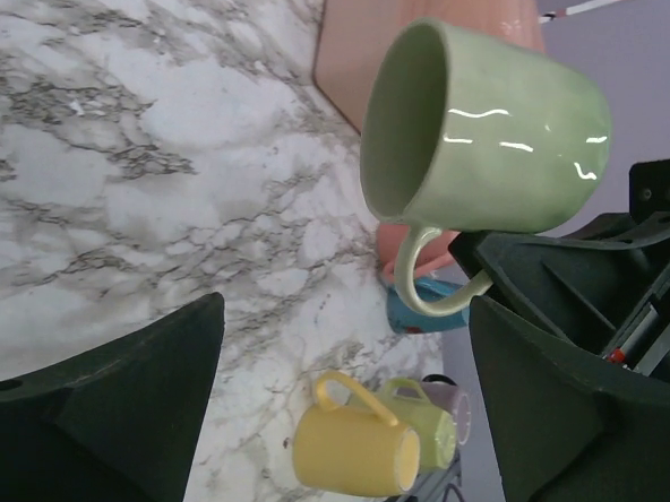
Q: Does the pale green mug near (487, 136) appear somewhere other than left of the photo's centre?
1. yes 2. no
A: 1
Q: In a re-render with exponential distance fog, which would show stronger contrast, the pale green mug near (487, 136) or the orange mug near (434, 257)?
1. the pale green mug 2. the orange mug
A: 1
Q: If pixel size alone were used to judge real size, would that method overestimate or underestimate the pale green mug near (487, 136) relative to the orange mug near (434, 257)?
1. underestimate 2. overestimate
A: 2
